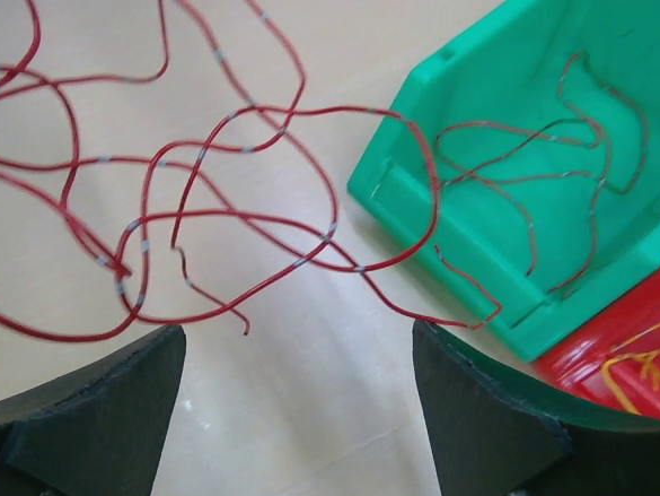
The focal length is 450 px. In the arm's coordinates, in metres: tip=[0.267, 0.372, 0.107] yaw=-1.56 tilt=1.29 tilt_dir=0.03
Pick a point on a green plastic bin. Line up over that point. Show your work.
Green plastic bin: at (499, 72)
Going straight down, the gripper lands at: (317, 378)
Gap right in the picture ≈ 0.099 m
Gap up in the picture ≈ 0.139 m
Picture right, in the arm's axes = (cos(yaw), sin(yaw)) = (cos(-1.56), sin(-1.56)) = (0.011, -1.000)
Picture up, in the arm's axes = (-sin(yaw), cos(yaw)) = (1.000, 0.011)
Move = gap right × picture right + gap up × picture up = 0.099 × (0.011, -1.000) + 0.139 × (1.000, 0.011) = (0.140, -0.097) m
New position = tip + move = (0.267, 0.372) + (0.140, -0.097) = (0.407, 0.275) m
Length of the move = √(0.140² + (-0.097)²) = 0.170 m
Lined up already (within 0.02 m)? 0.170 ≥ 0.02, so no
